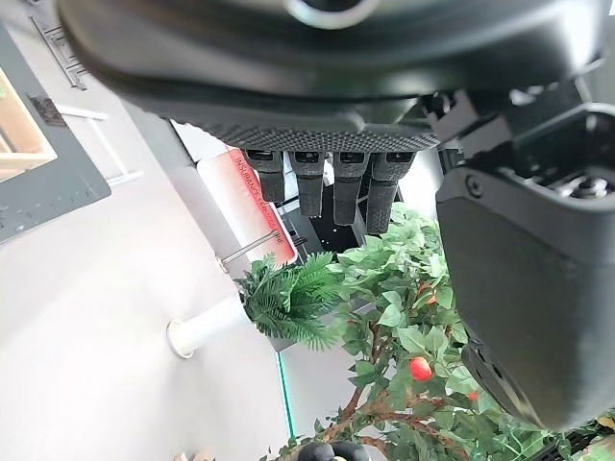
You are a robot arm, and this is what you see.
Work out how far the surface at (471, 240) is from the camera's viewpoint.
around 0.066 meters
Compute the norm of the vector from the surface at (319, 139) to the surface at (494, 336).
around 0.066 meters
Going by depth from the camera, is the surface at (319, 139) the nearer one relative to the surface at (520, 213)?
no
